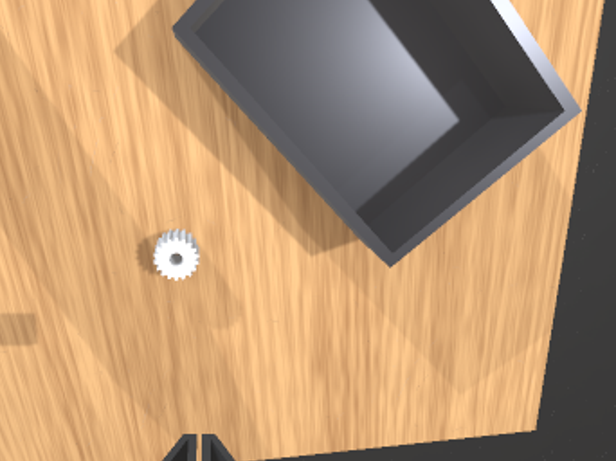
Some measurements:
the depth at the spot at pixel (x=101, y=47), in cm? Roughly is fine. About 21 cm.
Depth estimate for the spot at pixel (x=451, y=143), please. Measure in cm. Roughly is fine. About 26 cm.
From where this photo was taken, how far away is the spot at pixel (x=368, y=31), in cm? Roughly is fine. About 23 cm.
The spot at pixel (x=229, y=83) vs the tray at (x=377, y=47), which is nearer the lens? The spot at pixel (x=229, y=83).
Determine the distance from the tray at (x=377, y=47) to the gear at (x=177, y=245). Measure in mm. About 130 mm.
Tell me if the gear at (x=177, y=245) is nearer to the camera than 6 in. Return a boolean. False
